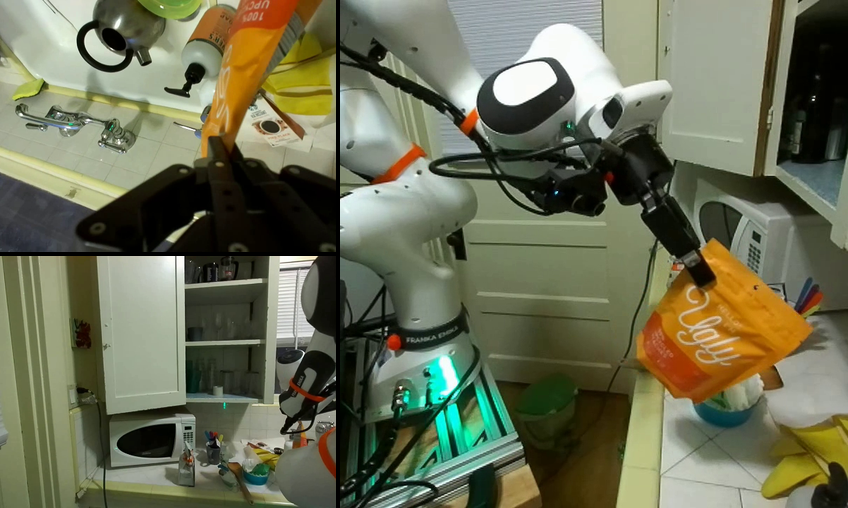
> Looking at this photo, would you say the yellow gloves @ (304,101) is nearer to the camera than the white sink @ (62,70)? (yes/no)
Yes.
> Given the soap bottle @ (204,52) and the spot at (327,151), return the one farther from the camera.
The spot at (327,151).
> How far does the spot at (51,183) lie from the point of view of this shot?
818mm.
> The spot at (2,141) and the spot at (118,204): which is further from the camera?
The spot at (2,141).
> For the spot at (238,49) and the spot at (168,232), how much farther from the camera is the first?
35mm.
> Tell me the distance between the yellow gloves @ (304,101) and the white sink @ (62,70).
787mm.
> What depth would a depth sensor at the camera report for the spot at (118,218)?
90mm.
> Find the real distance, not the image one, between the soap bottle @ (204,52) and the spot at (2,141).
818mm.
